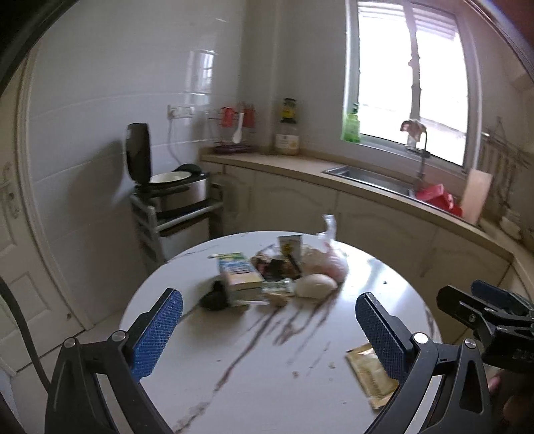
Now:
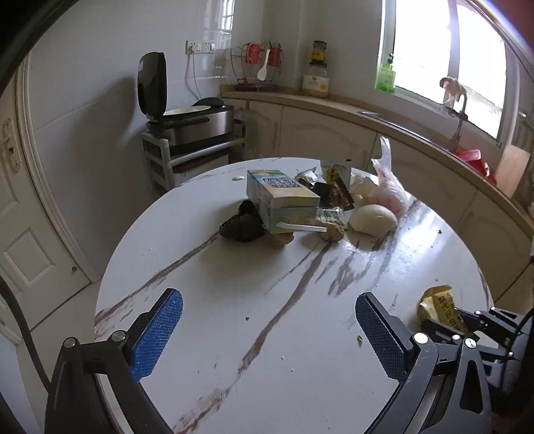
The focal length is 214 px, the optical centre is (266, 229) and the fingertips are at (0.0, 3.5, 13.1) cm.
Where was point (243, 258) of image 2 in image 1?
[215, 321]
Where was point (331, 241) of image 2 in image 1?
[279, 307]
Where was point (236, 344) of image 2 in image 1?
[211, 376]
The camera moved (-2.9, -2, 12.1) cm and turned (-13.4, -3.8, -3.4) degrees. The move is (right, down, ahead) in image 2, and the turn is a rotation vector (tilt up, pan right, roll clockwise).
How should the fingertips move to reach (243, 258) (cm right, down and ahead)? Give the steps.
In image 1: (215, 321)
Lens distortion: too large to triangulate
Depth ≈ 29.1 cm
Right of the camera = (x − centre x) × depth / focal length = (243 − 266) × 29.1 / 214 = -3.1 cm
Down from the camera = (y − centre y) × depth / focal length = (258 − 229) × 29.1 / 214 = 3.9 cm
Offset = (right, down, depth) − fingertips = (-3.1, 3.9, 29.1) − (0.0, 3.5, 13.1) = (-3.1, 0.4, 16.0) cm
Between the fingers? no
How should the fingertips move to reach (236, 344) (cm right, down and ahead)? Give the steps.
In image 1: (211, 376)
Lens distortion: too large to triangulate
Depth ≈ 20.5 cm
Right of the camera ≈ -3.2 cm
Down from the camera ≈ 12.3 cm
Offset = (right, down, depth) − fingertips = (-3.2, 12.3, 20.5) − (0.0, 3.5, 13.1) = (-3.2, 8.8, 7.4) cm
Between the fingers? no
